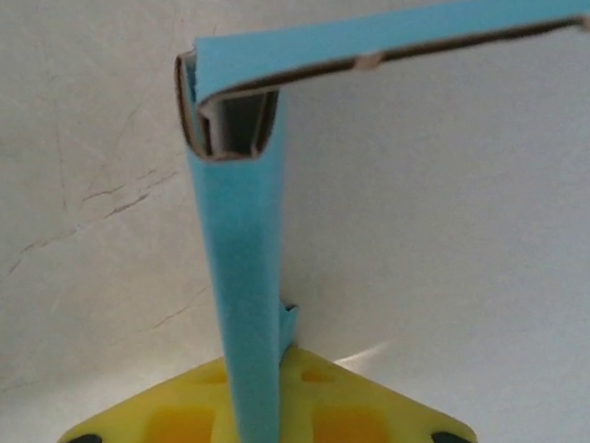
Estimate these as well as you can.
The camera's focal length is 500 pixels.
Guess how far pixel (59, 246) is from the lens. In millimeters, please. Just the number.
=> 100
Give the depth of pixel (97, 422) relative to the camera. In millimeters, please. Just the number.
=> 67
I need the actual distance from pixel (346, 368) to pixel (97, 422), not the on-screen one. In millimeters, please. Just the number.
=> 76
Taking 300 mm as the threshold, is pixel (444, 305) beyond it from the camera? Answer yes or no.
=> no
Given 100 mm, is pixel (346, 368) nearer the camera than that? Answer yes or no.
=> no
Distance of pixel (349, 214) from the lens (millimeters)? Just the number.
=> 124
Pixel (14, 149) is how far from the camera (millimeters)? Just the number.
=> 94
